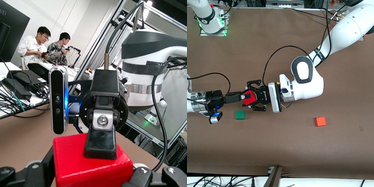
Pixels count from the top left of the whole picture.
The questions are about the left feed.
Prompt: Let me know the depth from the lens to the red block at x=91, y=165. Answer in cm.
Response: ~10.0 cm

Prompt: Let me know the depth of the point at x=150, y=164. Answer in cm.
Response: ~103.0 cm

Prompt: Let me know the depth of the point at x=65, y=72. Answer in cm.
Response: ~21.5 cm

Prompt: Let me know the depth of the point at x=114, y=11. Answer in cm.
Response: ~107.0 cm

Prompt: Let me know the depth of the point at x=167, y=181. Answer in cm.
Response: ~9.4 cm

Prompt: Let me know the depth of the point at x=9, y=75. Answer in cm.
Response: ~96.5 cm

